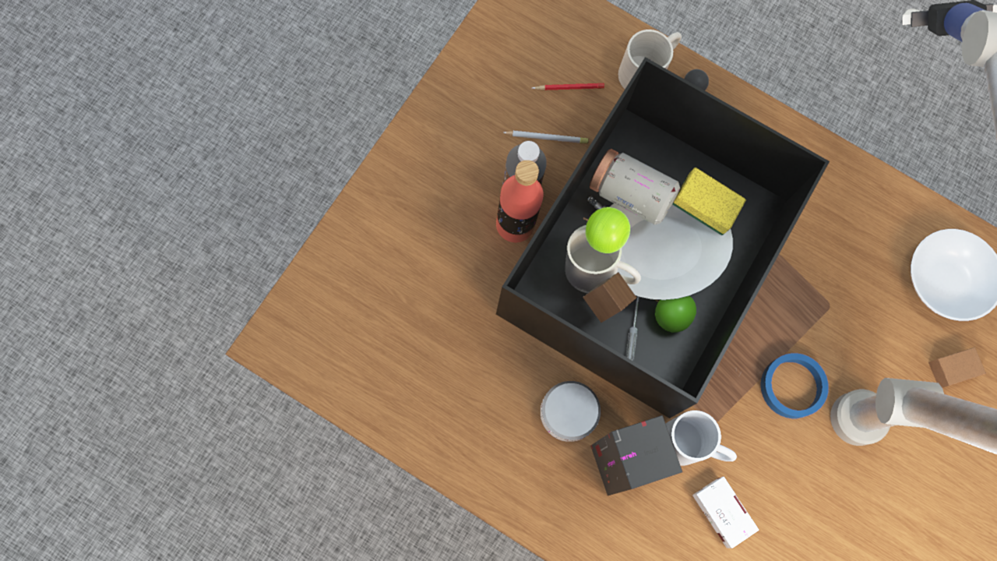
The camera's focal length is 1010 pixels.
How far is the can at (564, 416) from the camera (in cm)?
148.9
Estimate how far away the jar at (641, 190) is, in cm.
146.0
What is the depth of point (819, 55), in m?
2.625
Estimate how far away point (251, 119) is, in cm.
250.0
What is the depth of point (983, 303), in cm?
153.6
